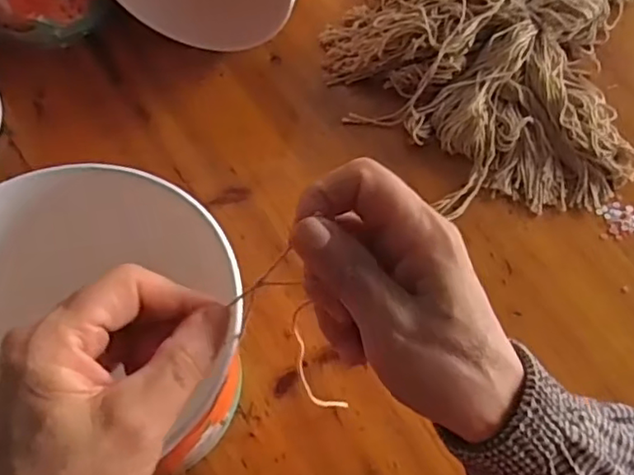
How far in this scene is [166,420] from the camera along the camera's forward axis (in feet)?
0.702

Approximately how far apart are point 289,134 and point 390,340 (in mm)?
308

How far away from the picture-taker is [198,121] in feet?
1.645

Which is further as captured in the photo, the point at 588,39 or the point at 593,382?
the point at 588,39

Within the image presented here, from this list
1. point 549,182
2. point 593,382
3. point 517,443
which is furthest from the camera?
point 549,182

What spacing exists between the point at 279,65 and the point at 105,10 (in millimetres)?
162

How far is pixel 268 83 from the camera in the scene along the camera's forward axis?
1.709 ft

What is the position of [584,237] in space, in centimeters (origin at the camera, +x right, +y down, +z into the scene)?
(20.5, 0.0, 44.9)

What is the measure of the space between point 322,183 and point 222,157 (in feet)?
0.870

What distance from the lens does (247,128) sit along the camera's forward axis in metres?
0.497

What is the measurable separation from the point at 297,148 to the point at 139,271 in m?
0.271

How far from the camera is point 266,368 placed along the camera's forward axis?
1.343 ft

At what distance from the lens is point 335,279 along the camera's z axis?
229 millimetres

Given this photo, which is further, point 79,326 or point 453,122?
point 453,122

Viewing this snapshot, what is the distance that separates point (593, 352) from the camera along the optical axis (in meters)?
0.411

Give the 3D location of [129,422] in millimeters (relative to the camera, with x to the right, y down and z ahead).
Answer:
(-63, 63, 207)

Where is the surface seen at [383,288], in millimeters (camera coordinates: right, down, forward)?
(25, 19, 223)

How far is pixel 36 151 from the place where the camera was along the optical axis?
490mm

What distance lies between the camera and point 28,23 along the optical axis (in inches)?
20.69

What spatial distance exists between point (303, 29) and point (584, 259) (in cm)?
31.1

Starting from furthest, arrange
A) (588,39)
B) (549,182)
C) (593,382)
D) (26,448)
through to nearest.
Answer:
1. (588,39)
2. (549,182)
3. (593,382)
4. (26,448)

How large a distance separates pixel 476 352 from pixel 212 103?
1.180 ft
